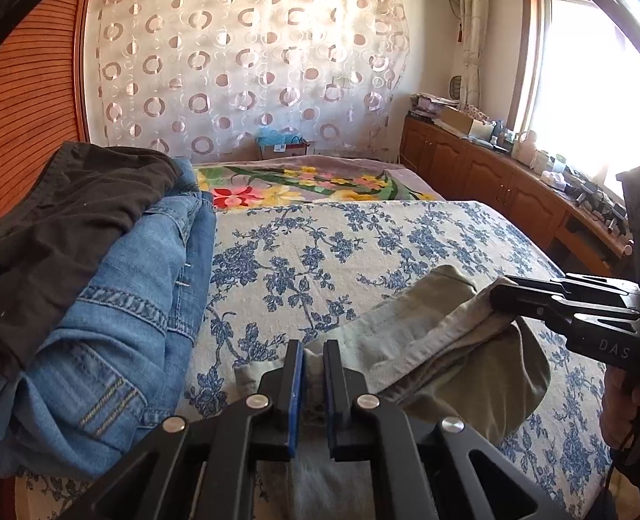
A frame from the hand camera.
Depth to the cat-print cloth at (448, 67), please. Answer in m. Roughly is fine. No cat-print cloth in view, so I can't say.
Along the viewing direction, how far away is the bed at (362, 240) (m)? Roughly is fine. Approx. 0.32 meters.
